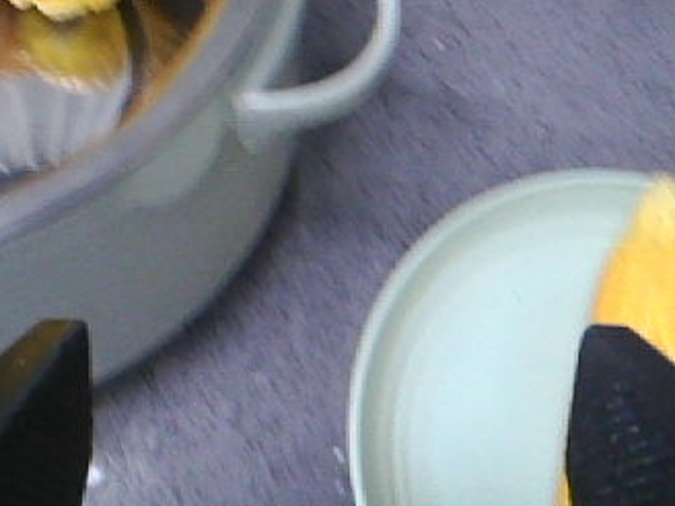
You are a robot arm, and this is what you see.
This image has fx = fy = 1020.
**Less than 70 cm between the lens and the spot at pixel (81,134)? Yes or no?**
Yes

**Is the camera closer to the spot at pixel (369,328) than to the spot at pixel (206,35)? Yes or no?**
No

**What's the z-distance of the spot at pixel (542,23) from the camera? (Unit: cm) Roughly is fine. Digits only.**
45

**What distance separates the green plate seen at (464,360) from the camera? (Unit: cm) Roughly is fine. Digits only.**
37

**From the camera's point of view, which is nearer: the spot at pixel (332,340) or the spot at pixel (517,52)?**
spot at pixel (332,340)

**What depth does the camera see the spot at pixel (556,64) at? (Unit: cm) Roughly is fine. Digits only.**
44

